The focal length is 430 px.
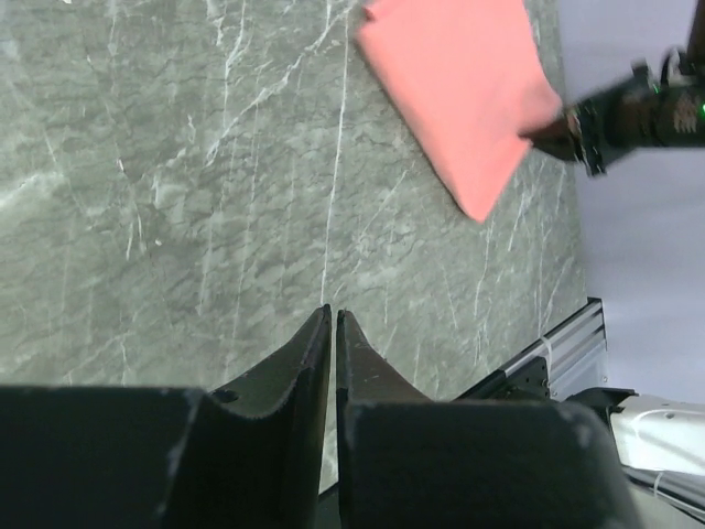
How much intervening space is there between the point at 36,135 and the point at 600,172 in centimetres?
48.4

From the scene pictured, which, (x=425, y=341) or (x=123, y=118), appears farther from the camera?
(x=425, y=341)

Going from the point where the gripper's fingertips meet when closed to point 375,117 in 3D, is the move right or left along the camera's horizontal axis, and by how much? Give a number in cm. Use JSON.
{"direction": "right", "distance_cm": 2.9}

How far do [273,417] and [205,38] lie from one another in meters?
0.338

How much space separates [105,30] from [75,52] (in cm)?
2.5

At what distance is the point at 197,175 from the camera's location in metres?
0.313

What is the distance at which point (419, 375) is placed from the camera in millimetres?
459

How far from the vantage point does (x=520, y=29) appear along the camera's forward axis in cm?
52.1

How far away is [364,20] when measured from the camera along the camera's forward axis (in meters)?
0.395

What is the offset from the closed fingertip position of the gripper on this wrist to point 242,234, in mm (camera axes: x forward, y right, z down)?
(186, -78, -43)

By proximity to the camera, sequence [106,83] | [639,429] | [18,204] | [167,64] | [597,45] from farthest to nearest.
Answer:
[597,45]
[639,429]
[167,64]
[106,83]
[18,204]

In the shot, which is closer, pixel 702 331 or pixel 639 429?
pixel 639 429

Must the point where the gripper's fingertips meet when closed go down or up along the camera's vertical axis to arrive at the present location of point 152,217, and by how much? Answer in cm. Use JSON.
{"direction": "up", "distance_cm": 5.2}

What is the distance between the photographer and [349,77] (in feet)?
1.275

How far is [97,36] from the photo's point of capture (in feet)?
0.891

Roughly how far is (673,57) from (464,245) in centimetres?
25.2

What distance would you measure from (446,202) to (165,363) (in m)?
0.321

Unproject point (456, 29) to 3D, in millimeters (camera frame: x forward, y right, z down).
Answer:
(454, 112, -253)

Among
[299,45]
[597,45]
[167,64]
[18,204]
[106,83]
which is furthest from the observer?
[597,45]

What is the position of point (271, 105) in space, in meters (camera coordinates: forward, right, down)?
(0.344, -0.064, -0.130)

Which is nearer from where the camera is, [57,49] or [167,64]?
[57,49]

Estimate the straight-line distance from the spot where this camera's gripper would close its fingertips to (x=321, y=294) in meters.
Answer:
0.232

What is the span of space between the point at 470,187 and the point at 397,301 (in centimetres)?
15.4

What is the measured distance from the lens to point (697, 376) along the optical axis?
62.6 centimetres

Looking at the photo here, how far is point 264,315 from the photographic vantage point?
1.146ft

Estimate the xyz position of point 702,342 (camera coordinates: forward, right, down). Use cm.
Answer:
(60.6, 50.0, 10.6)

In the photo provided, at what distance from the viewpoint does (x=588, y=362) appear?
682 mm
